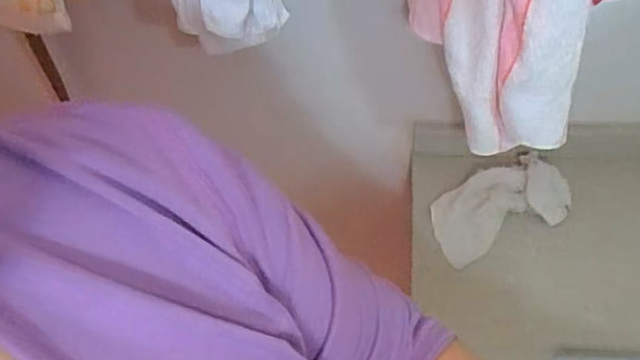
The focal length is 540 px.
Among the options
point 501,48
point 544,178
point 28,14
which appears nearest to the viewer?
point 501,48

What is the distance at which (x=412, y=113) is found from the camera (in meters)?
0.717

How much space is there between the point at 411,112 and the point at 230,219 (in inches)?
21.24

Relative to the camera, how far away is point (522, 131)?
1.694ft

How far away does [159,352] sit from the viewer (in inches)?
6.92

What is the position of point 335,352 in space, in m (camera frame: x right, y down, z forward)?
(0.008, 0.085, 0.266)

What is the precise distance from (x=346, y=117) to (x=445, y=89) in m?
0.148

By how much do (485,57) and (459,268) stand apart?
24.2cm

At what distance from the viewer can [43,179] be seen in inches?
6.98

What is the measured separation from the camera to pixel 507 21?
17.63 inches

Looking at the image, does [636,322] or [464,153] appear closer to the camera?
[636,322]

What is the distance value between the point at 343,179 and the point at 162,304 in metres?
0.627

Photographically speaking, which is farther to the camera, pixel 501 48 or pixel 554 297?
pixel 554 297

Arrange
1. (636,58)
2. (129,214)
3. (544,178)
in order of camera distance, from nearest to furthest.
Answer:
1. (129,214)
2. (544,178)
3. (636,58)

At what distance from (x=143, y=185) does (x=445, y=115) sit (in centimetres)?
55.5

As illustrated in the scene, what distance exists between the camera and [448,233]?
62.4 cm

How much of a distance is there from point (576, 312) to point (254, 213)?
457 millimetres

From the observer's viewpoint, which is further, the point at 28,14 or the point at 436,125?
the point at 436,125

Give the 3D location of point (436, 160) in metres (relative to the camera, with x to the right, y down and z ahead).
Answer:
(0.158, -0.027, 0.730)

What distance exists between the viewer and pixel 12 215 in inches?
6.62

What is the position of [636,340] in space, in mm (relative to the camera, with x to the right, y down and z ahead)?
(305, 155, 523)

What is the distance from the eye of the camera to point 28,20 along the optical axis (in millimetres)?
510

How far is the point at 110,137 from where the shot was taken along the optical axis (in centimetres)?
19.7
